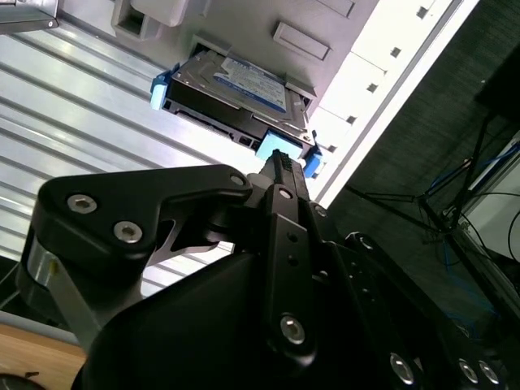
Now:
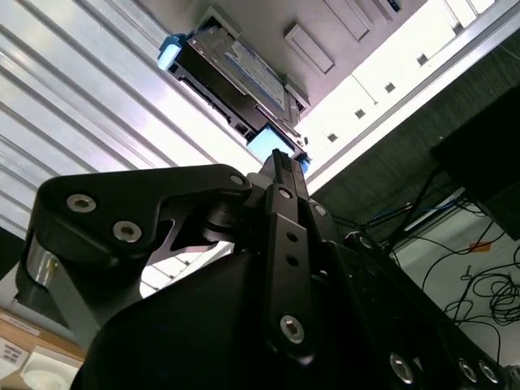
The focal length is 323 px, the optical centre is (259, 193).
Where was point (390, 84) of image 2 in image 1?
[395, 48]
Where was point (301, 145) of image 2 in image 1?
[309, 140]
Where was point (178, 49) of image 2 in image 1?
[164, 87]
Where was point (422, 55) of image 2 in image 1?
[421, 8]
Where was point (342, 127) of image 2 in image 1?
[358, 106]
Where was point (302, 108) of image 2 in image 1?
[309, 101]
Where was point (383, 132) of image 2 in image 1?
[402, 98]
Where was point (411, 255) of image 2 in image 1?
[485, 214]
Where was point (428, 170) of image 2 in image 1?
[478, 119]
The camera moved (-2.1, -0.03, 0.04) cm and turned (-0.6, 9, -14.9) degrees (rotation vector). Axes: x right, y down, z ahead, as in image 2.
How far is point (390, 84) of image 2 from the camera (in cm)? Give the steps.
Same point in image 1: (395, 48)
Lens distortion: small
Corrected for the turn = (395, 48) rotated by (0.6, -9, 14.9) degrees = (370, 84)
Shift in x = 370 - 390 = -20 px
Pixels from centre = 370 - 259 = 111 px
Depth = (focal length * move right - pixels from centre * move ahead) / shift = (323 * (-2.1) - 111 * 0.04) / (-20) = (-678.3 - 4.44) / (-20) = -682.74 / (-20) = 34.1 cm
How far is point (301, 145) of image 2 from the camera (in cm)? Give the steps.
Same point in image 1: (309, 140)
Lens distortion: small
Corrected for the turn = (309, 140) rotated by (0.6, -9, 14.9) degrees = (271, 145)
Shift in x = 271 - 301 = -30 px
Pixels from centre = 271 - 259 = 12 px
Depth = (focal length * move right - pixels from centre * move ahead) / shift = (323 * (-2.1) - 12 * 0.04) / (-30) = (-678.3 - 0.48) / (-30) = -678.78 / (-30) = 22.6 cm
